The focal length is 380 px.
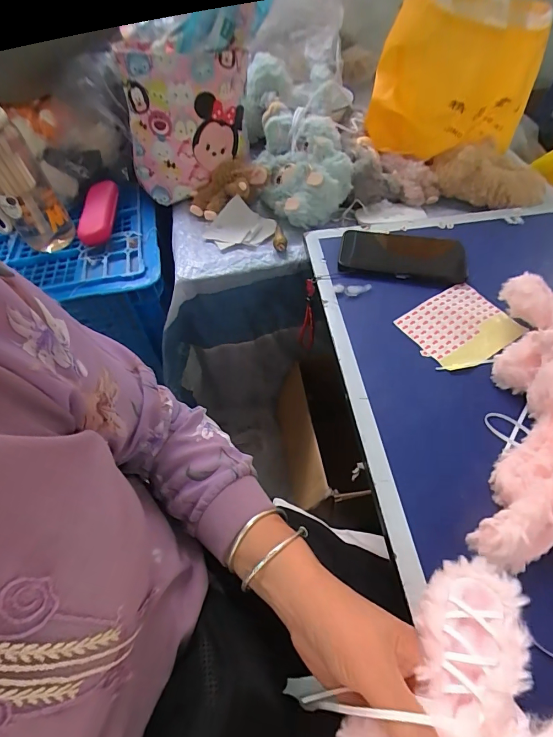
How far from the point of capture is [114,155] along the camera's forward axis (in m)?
0.654

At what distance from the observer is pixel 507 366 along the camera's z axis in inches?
15.37

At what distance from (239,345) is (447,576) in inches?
19.46

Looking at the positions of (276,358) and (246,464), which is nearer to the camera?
(246,464)

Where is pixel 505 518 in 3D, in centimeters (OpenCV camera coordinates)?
(17.6, 11.5, 29.0)

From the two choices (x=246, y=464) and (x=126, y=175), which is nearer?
(x=246, y=464)

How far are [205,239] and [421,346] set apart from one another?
13.99 inches

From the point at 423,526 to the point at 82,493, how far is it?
0.930 ft

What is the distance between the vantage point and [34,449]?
193 millimetres

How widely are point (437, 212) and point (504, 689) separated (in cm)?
59.6

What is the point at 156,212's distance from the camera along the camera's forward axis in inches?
25.29

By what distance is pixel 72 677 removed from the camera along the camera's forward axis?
198 mm

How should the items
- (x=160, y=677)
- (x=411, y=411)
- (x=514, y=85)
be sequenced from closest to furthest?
1. (x=160, y=677)
2. (x=411, y=411)
3. (x=514, y=85)

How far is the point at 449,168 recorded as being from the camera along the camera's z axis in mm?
615

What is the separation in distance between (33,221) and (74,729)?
0.601m

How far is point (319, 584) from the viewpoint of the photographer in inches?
10.58

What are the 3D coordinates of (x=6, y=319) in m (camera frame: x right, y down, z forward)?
(-0.145, -0.026, 0.204)

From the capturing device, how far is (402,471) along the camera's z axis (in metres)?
0.374

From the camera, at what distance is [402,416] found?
39.8 cm

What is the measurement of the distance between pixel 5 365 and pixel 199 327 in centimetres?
46.3

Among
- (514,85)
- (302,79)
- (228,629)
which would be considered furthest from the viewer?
(302,79)

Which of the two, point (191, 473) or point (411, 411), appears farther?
point (411, 411)

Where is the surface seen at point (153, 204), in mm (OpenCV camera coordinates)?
(-208, -278, 639)
